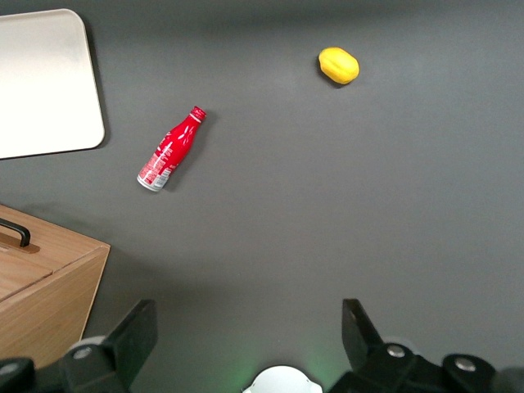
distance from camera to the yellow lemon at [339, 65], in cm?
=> 58
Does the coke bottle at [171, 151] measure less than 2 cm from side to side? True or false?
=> False
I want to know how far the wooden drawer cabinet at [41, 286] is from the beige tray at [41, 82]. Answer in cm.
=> 42
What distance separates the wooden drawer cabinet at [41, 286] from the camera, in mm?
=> 473
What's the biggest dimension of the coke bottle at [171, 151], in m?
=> 0.19
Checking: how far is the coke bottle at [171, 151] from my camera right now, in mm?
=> 613
